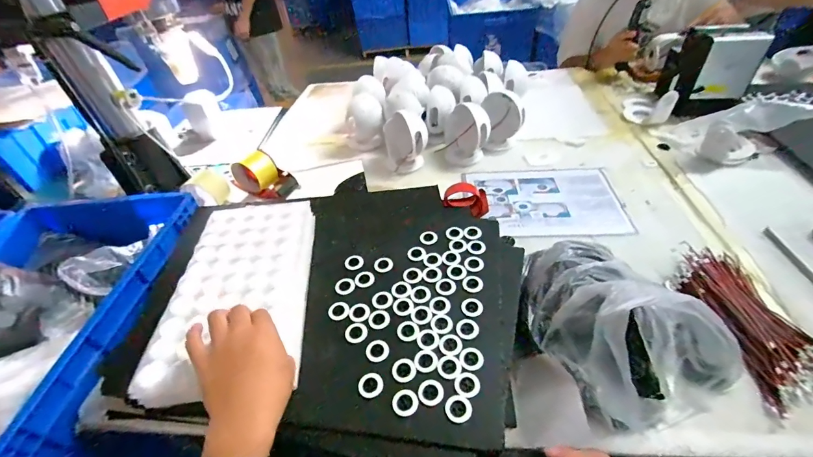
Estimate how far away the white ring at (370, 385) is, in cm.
42.3
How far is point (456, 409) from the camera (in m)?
0.395
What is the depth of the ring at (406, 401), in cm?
40.4
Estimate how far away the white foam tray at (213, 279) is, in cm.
51.4
